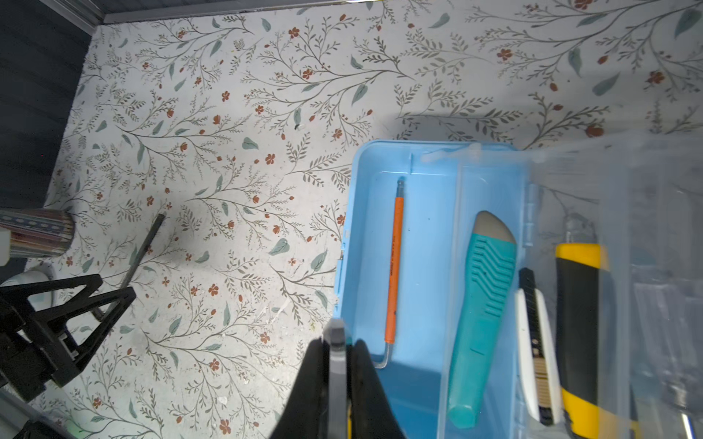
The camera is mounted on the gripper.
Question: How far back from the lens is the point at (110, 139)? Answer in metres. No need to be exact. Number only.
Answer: 0.47

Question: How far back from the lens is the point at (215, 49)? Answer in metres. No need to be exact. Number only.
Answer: 0.43

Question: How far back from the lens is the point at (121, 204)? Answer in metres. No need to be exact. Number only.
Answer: 0.44

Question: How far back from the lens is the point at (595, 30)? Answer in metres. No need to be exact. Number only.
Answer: 0.27

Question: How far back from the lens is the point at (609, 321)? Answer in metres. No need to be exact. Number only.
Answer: 0.16

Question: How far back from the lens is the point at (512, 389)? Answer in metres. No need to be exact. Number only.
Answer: 0.20

